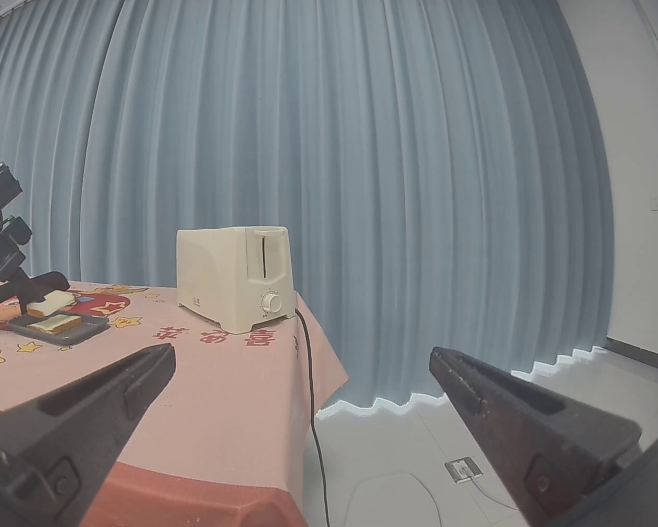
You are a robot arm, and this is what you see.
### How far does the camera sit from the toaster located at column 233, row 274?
0.391m, roughly.

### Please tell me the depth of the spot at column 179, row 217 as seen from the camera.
Estimated at 1.141m.

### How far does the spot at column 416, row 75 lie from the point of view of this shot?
The camera is 1.173m from the spot at column 416, row 75.

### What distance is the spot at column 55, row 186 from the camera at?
About 1.018m from the camera.

